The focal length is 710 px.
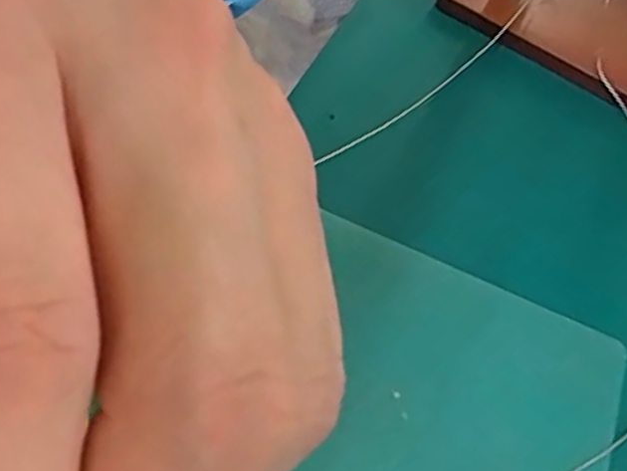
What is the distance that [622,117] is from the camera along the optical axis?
0.34 m

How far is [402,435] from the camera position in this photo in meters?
0.25

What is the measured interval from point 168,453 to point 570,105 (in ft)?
1.08

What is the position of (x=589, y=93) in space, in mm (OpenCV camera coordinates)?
(136, -71, 353)

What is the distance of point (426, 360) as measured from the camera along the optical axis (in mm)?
260

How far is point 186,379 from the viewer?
66mm

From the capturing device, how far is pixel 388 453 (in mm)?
247

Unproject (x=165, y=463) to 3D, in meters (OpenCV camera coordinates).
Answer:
(-0.014, 0.021, 0.067)

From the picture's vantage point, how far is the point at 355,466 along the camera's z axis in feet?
0.80

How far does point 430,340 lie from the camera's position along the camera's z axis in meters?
0.26

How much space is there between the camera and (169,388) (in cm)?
6.7

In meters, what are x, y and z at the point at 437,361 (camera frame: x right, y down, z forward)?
(0.044, 0.045, 0.260)

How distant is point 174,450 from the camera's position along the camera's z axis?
0.218ft
